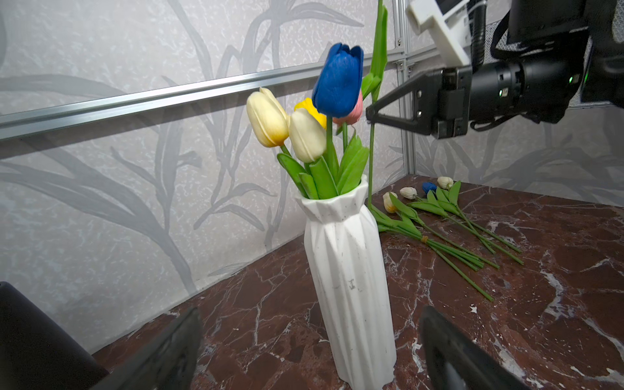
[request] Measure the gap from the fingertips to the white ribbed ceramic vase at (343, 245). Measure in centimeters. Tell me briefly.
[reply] My estimate: 11.5 cm.
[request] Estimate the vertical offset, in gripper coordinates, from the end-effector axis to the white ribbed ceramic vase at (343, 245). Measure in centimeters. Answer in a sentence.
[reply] The gripper should go 4.4 cm down.
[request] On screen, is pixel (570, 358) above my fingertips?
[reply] No.
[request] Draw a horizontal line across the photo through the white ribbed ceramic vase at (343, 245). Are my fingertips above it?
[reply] No.
